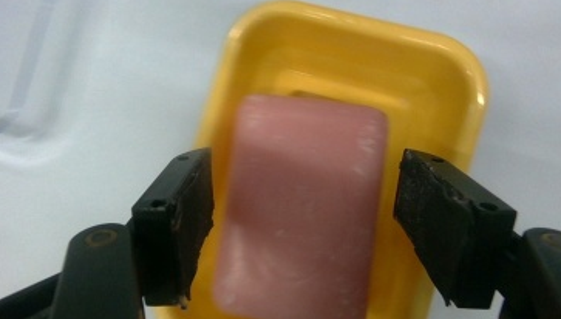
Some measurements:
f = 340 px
- What's the depth to the spot at pixel (x=436, y=260)?
- 0.077 meters
- Next, the distance between the spot at pixel (x=99, y=245) and the spot at pixel (x=322, y=72).
- 0.109 meters
- Which is closer: the spot at pixel (x=334, y=104), the spot at pixel (x=538, y=22)?
- the spot at pixel (x=334, y=104)
- Estimate how far the spot at pixel (x=436, y=260) lies from the spot at pixel (x=181, y=140) in the physical scene.
- 0.122 meters
